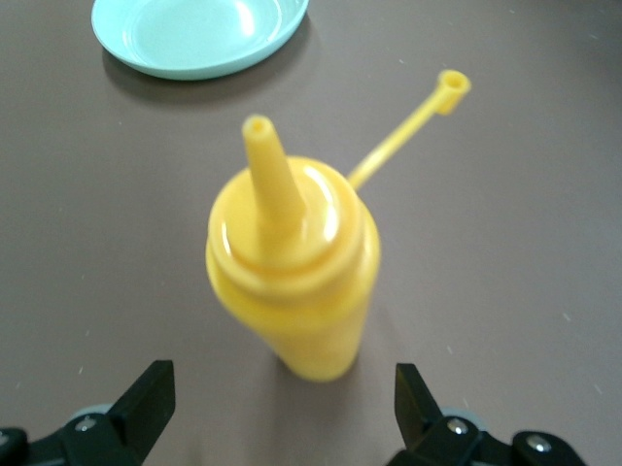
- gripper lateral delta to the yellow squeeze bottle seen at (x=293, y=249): Right by 6 mm
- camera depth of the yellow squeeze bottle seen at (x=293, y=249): 84 mm
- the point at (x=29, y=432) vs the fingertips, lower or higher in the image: Lower
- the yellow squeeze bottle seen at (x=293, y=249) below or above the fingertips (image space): Above
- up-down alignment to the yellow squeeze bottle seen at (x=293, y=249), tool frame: Up by 65 mm
